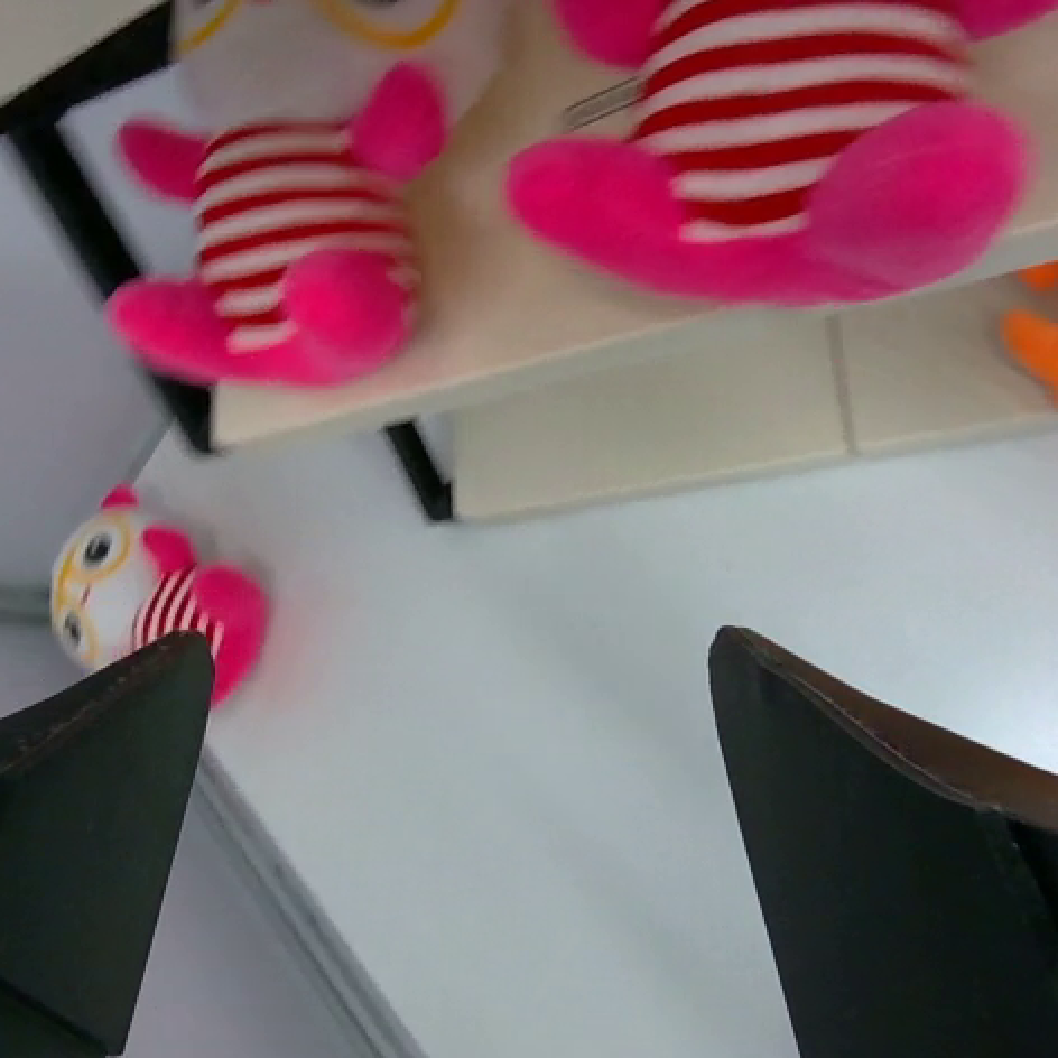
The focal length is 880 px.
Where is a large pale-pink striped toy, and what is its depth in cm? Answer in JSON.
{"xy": [810, 158], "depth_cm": 20.4}
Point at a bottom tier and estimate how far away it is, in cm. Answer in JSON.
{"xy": [904, 375], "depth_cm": 43.5}
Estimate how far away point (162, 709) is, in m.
0.127
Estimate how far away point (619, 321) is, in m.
0.280
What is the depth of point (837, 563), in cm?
45.9
